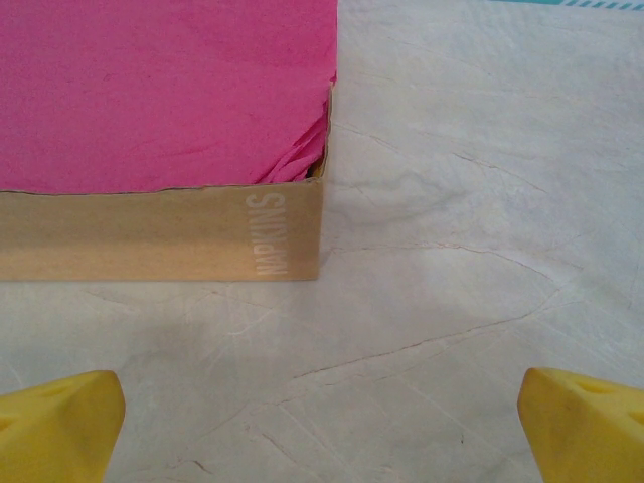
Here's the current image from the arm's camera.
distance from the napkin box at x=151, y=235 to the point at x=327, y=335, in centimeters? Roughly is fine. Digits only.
7

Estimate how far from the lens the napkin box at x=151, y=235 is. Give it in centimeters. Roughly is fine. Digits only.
13

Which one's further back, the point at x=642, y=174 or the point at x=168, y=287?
point at x=642, y=174

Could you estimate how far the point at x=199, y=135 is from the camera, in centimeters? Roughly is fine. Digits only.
15

